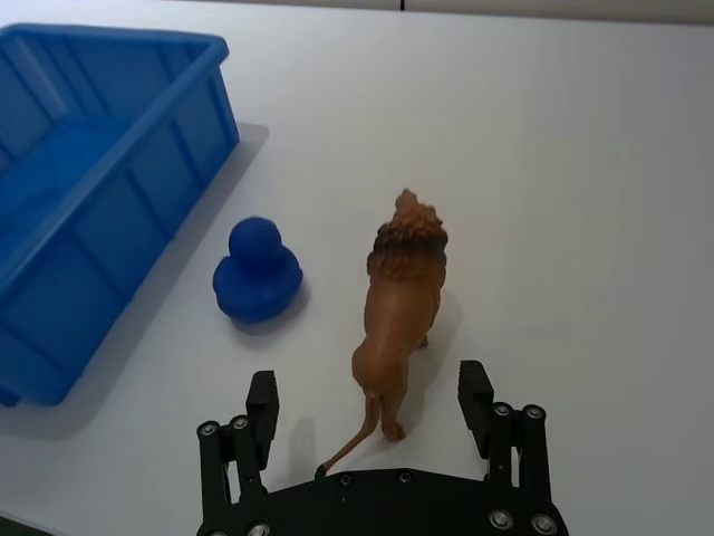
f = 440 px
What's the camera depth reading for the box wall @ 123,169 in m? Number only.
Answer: 0.216
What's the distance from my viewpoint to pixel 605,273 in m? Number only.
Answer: 0.242
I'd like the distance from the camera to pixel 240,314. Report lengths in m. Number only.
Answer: 0.221
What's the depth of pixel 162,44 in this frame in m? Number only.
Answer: 0.294
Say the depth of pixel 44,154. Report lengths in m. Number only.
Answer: 0.336
